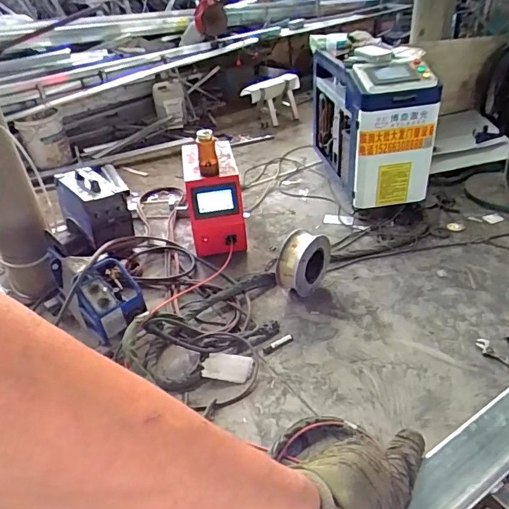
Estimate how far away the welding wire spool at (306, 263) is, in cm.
185.9
